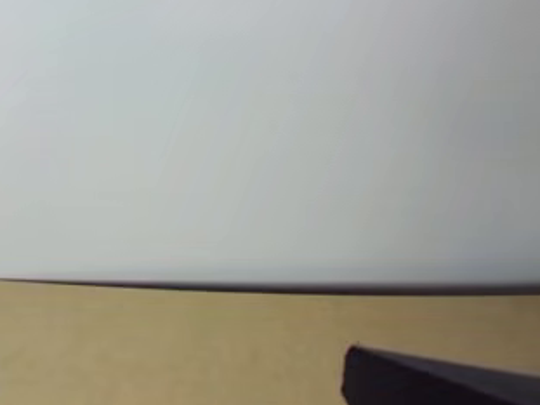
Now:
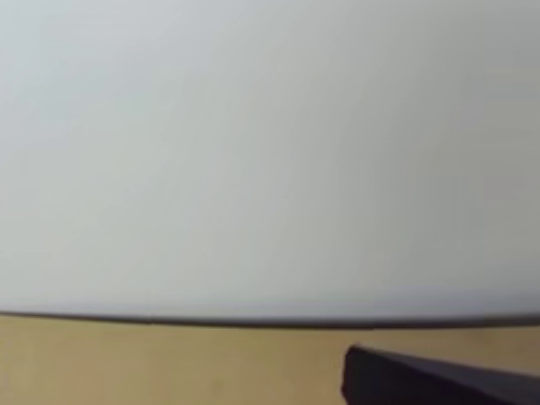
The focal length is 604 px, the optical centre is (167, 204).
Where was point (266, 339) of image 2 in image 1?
[309, 307]
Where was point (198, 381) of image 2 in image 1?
[236, 351]
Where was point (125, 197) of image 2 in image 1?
[152, 159]
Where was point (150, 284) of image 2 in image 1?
[186, 249]
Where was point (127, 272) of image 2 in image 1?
[161, 237]
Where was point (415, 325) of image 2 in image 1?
[469, 294]
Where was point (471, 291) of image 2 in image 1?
[526, 258]
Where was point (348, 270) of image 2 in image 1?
[393, 234]
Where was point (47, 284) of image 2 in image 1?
[82, 251]
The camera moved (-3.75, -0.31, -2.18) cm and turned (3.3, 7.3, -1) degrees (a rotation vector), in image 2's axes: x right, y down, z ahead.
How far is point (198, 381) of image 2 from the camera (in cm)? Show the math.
Match in image 1: (236, 351)
Lens distortion: too large to triangulate
Estimated depth ≈ 56.0 cm
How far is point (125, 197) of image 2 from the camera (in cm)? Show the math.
Match in image 1: (152, 159)
Lens distortion: small
With the camera's turn undone = (152, 159) rotated by (-3.3, -7.3, 1) degrees = (75, 193)
Disparity in x = 75 - 125 = -50 px
Pixels from centre = 75 - 167 = -92 px
Depth = (focal length × move right - pixels from centre × move ahead) / disparity = (604 × (-3.75) - (-92) × (-2.18)) / (-50) = (-2265 - 200.56) / (-50) = -2465.56 / (-50) = 49.3 cm
